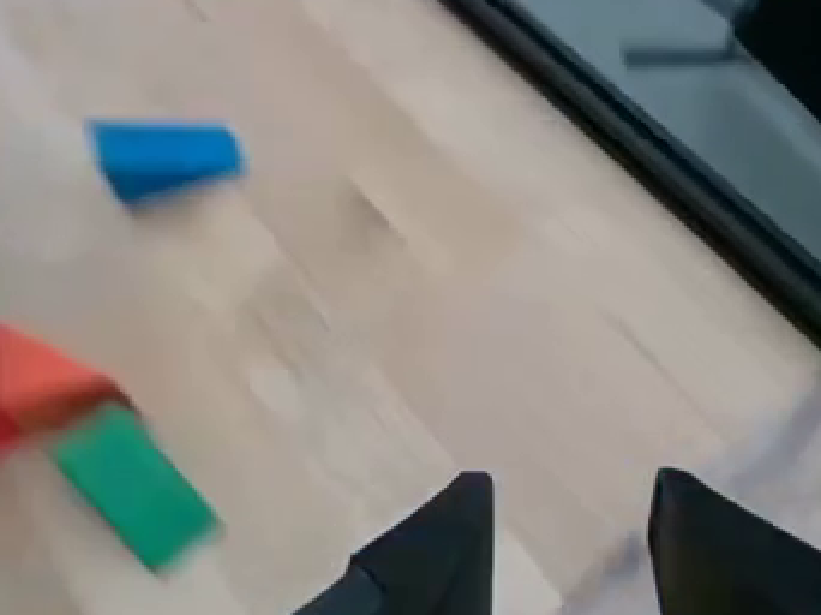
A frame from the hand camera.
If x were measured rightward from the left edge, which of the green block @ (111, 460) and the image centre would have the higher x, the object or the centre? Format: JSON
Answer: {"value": "the centre"}
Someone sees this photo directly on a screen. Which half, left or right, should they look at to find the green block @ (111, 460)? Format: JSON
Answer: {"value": "left"}
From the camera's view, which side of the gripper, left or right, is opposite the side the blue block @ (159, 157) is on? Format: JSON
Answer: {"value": "right"}
